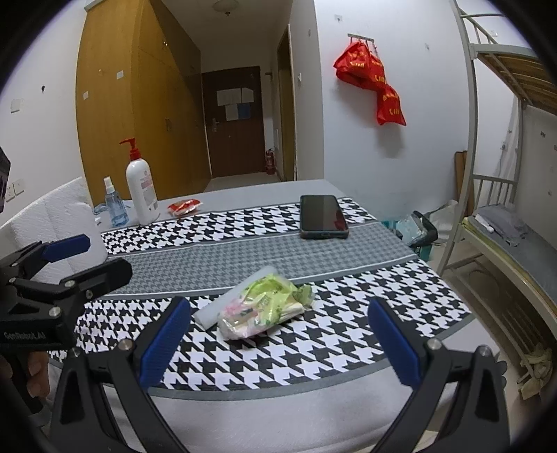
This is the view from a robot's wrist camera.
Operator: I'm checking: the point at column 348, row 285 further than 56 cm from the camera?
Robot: no
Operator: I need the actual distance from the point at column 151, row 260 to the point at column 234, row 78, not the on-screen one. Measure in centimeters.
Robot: My estimate is 389.5 cm.
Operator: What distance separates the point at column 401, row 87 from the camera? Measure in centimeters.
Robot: 106.0 cm, roughly.
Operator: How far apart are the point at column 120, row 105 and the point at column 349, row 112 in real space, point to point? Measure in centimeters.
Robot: Straight line: 157.4 cm.
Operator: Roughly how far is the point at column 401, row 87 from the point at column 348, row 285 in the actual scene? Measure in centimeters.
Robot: I'd say 161.5 cm.
